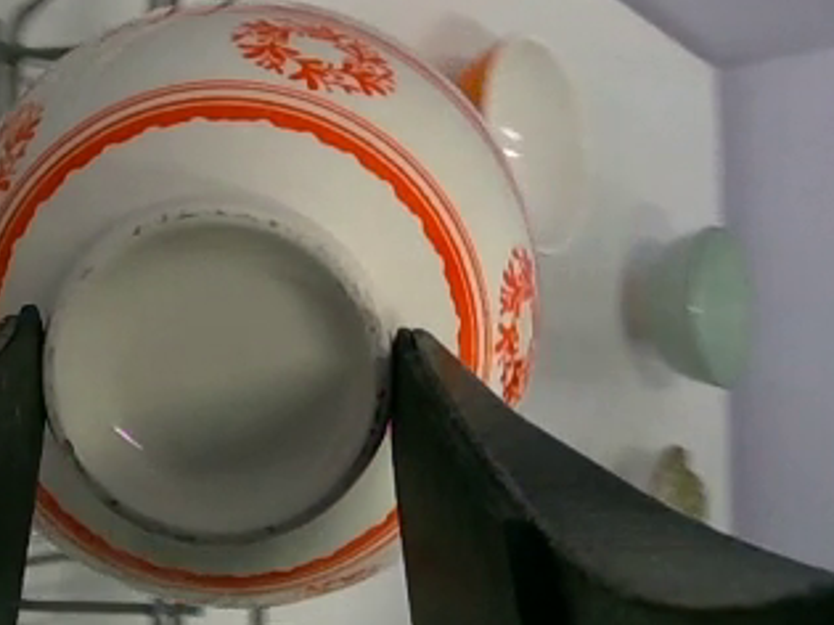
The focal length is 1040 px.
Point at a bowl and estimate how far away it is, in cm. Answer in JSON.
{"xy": [236, 192], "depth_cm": 14.5}
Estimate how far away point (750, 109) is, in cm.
94.3
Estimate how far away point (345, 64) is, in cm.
16.0
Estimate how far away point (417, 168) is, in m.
0.155
